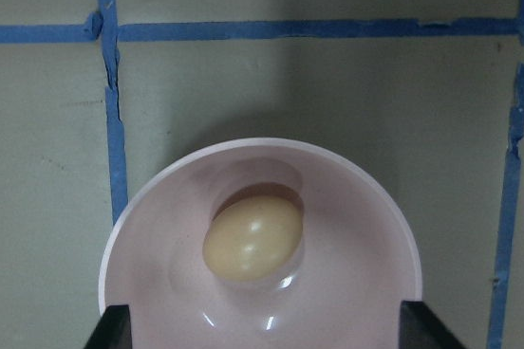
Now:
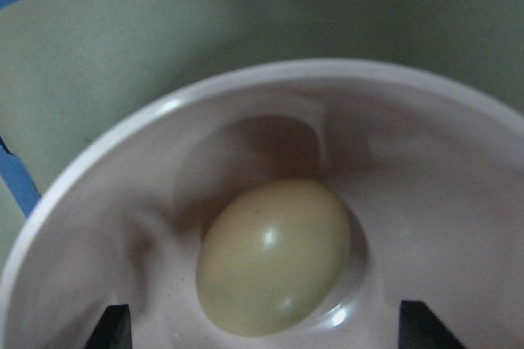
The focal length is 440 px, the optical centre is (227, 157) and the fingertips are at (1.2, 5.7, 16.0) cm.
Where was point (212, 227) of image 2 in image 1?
[228, 207]
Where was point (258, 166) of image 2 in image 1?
[266, 185]
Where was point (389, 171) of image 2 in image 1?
[331, 215]
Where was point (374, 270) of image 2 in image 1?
[304, 266]
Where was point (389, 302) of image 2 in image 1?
[309, 286]
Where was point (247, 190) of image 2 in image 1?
[256, 195]
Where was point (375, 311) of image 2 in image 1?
[299, 289]
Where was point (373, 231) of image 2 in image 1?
[313, 246]
